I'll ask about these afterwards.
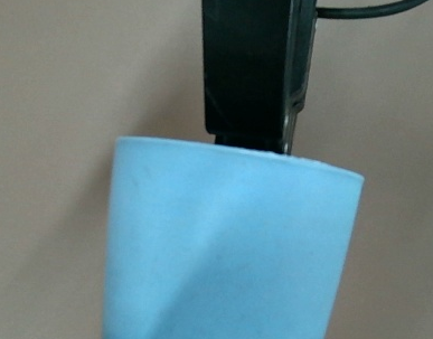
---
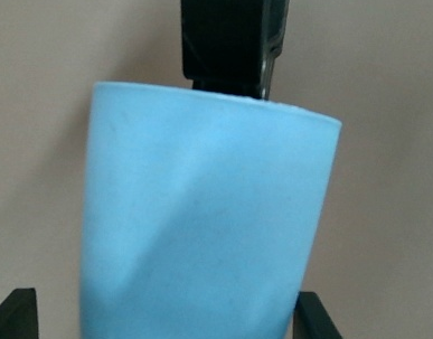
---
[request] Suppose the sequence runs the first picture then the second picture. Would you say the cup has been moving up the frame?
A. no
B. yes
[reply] B
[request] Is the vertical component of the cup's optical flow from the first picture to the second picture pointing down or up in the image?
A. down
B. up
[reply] B
